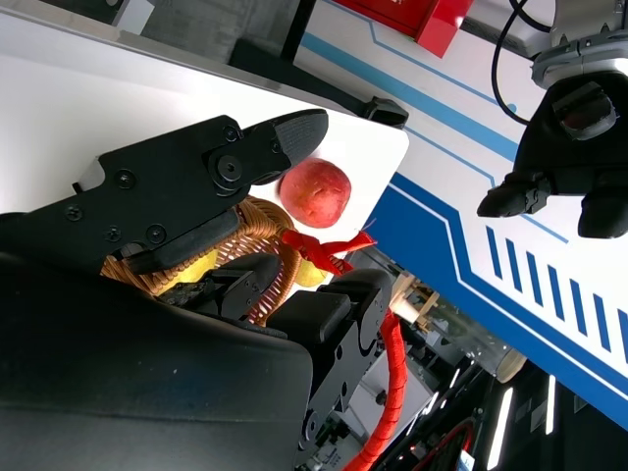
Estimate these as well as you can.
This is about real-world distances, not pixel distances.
dist the spot at (418, 256) to the spot at (471, 200)? 27.3 cm.
What is the distance between the camera and the spot at (594, 157)? 27.5 cm.
Need depth of the spot at (592, 161) from the camera. 27.6 cm.
distance camera the spot at (549, 155) 29.8 cm.
